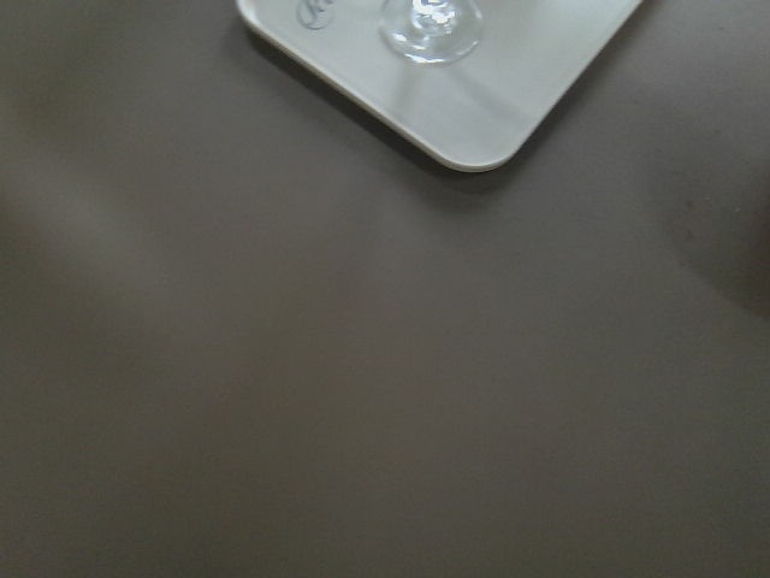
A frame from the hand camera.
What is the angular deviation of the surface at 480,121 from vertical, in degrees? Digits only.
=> 89
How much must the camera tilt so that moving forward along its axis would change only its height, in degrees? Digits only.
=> 20
